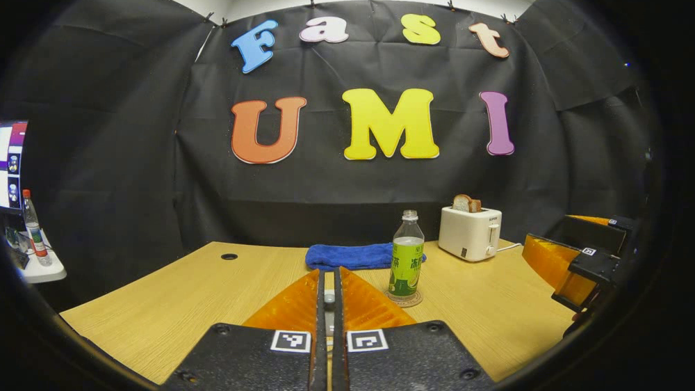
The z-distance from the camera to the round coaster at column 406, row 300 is 14.8 inches.
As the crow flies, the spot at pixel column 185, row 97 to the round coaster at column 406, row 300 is 45.7 inches.
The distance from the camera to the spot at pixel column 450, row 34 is 26.4 inches.
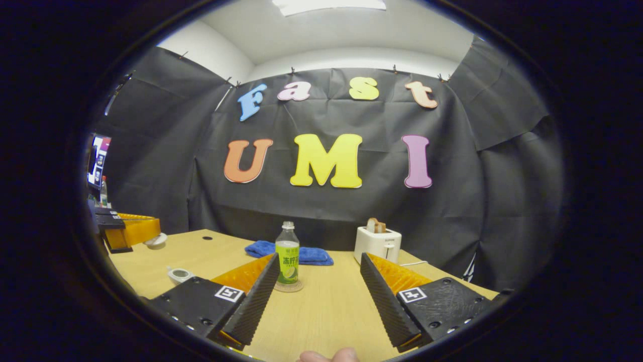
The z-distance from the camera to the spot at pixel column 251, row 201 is 31.3 inches.
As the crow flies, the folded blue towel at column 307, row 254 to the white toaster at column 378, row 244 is 11.8 inches.
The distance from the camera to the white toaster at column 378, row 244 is 18.6 inches.
